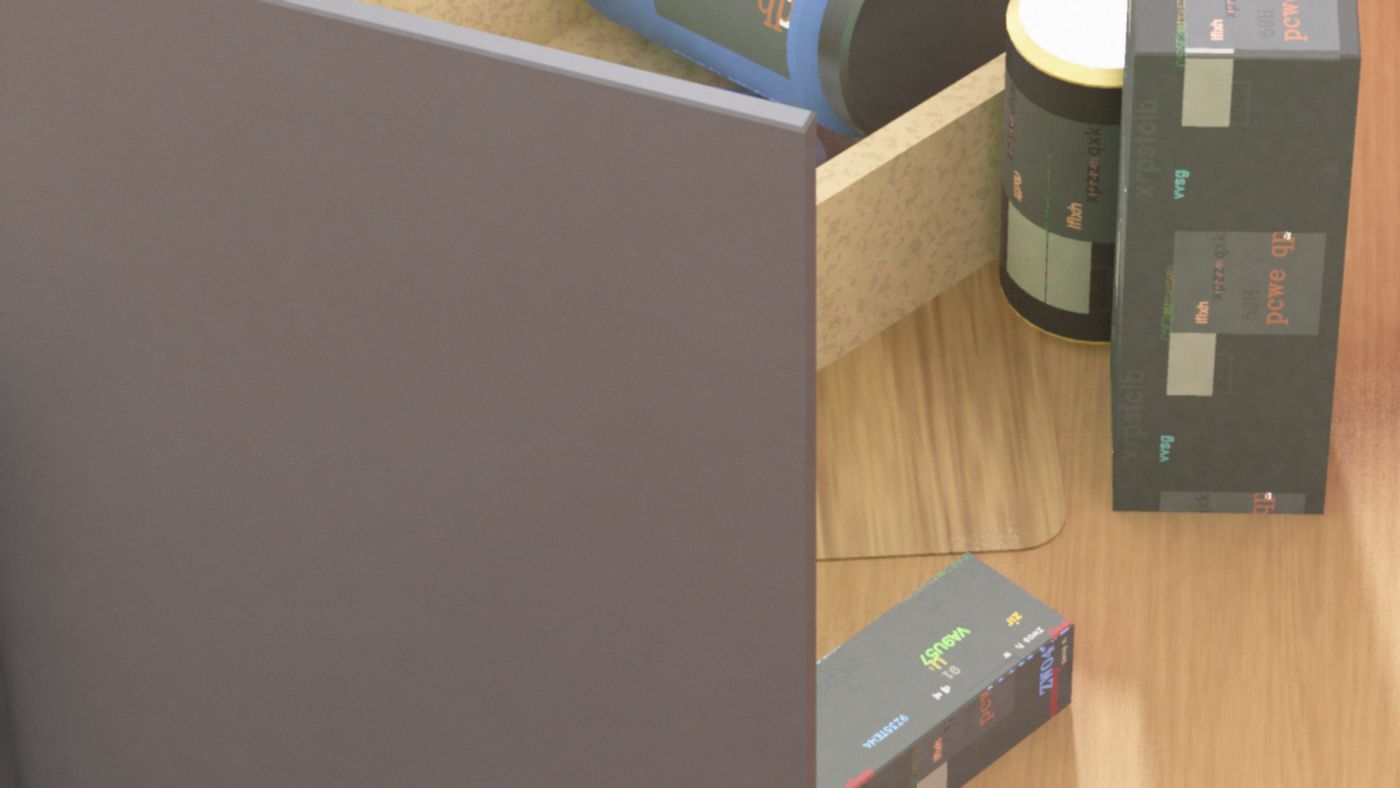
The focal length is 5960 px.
Query: I'd like the distance from the camera to the box at pixel x=1230, y=252.
A) 1.87 metres
B) 3.80 metres
Result: A) 1.87 metres
Query: How far is the spot at pixel x=25, y=34 from where the picture was taken?
A) 0.40 metres
B) 0.77 metres
C) 1.49 metres
D) 0.20 metres
Result: C) 1.49 metres
Query: Report the depth difference of the spot at pixel x=737, y=68 with respect to the spot at pixel x=273, y=26.
A) 0.07 metres
B) 0.29 metres
C) 0.14 metres
D) 0.57 metres
Result: D) 0.57 metres
Query: how far away is the spot at pixel x=850, y=95 from the camera in this shot
A) 4.66 metres
B) 1.99 metres
C) 7.13 metres
D) 3.04 metres
Result: B) 1.99 metres
